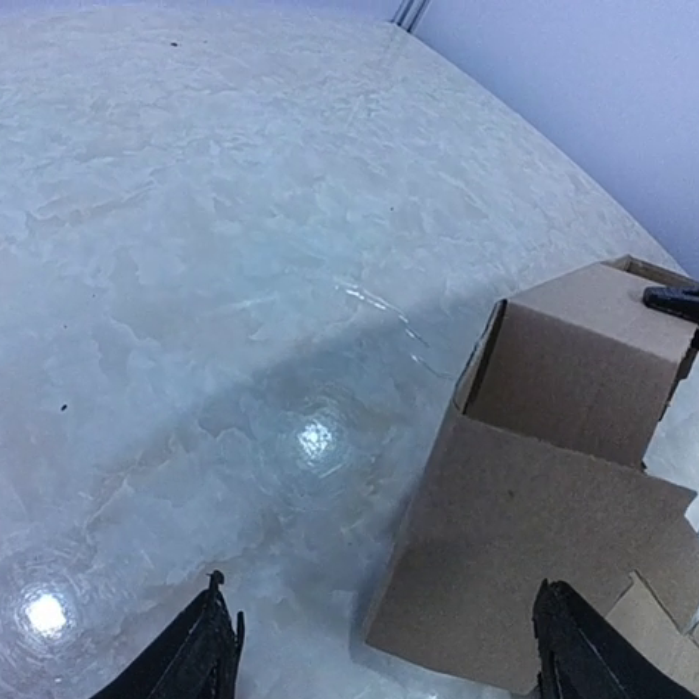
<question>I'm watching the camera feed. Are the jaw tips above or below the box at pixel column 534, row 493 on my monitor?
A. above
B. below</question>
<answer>B</answer>
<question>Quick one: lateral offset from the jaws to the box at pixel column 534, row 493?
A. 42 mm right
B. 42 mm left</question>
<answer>A</answer>
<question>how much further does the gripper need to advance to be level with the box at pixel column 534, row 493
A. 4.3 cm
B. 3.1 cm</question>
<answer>A</answer>
